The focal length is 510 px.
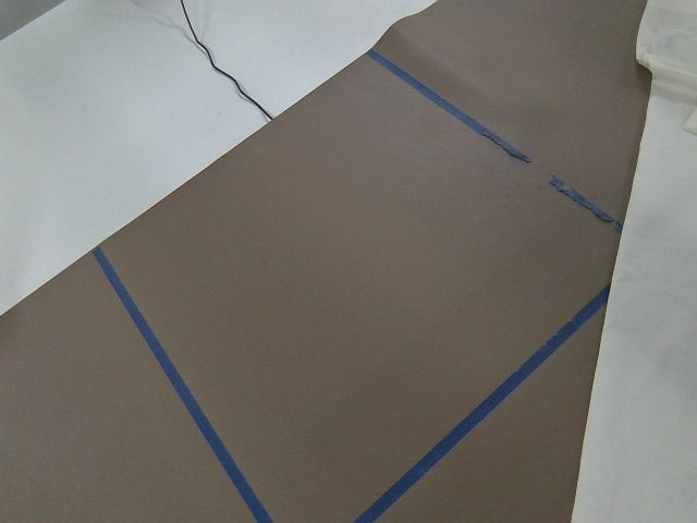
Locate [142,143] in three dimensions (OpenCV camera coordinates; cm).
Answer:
(-31.8, -18.6, 77.8)

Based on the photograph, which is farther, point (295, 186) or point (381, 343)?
point (295, 186)

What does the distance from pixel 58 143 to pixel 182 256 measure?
442 mm

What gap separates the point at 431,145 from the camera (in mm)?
548

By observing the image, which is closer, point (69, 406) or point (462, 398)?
point (462, 398)

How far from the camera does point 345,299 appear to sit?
1.582 ft

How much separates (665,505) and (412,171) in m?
0.361

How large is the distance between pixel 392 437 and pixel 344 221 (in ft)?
0.714

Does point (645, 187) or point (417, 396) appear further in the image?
point (645, 187)

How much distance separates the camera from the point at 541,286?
456 millimetres

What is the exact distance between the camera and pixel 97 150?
2.580 ft

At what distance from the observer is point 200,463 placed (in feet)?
1.423

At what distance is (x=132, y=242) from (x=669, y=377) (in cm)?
52.8

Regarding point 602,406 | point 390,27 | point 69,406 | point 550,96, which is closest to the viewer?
point 602,406

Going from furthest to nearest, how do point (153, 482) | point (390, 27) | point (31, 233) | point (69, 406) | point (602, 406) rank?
point (31, 233)
point (390, 27)
point (69, 406)
point (153, 482)
point (602, 406)

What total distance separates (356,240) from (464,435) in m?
0.209

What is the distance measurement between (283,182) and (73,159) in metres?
0.431

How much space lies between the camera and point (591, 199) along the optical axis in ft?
1.597

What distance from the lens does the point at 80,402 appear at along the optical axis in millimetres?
478

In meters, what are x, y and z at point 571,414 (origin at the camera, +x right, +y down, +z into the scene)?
(0.177, 0.120, 0.403)

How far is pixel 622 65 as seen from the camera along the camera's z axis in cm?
55.5

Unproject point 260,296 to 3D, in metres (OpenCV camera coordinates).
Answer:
(-0.087, 0.032, 0.498)

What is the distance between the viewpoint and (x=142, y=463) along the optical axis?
1.449ft
